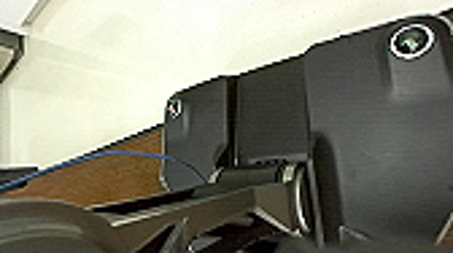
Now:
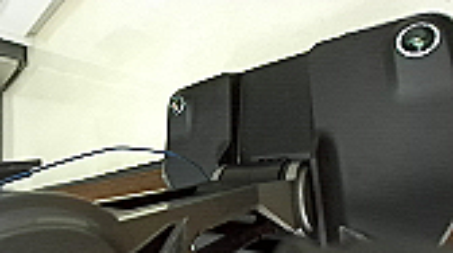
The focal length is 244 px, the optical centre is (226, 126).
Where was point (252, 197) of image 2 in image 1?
[249, 200]
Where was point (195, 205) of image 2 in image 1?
[193, 208]
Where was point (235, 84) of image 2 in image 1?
[233, 87]
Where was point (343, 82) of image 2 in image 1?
[339, 83]
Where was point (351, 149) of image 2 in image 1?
[348, 150]
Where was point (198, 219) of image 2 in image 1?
[196, 221]
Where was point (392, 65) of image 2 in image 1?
[386, 67]
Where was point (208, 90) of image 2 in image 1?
[206, 92]
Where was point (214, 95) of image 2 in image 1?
[211, 98]
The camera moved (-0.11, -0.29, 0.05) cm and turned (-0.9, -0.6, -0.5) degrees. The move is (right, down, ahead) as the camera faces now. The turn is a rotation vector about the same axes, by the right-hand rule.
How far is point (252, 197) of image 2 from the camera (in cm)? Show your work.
Match in image 1: (249, 200)
Lens distortion: small
With the camera's turn undone = (249, 200) rotated by (0.9, 0.6, 0.5) degrees = (251, 196)
Parallax in x = 251 - 252 = -1 px, too small to triangulate
Depth ≈ 31.5 cm
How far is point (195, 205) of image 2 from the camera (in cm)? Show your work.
Match in image 1: (193, 208)
Lens distortion: small
With the camera's turn undone = (193, 208) rotated by (0.9, 0.6, 0.5) degrees = (195, 203)
Parallax in y = 203 - 205 = -2 px, too small to triangulate
Depth ≈ 23.3 cm
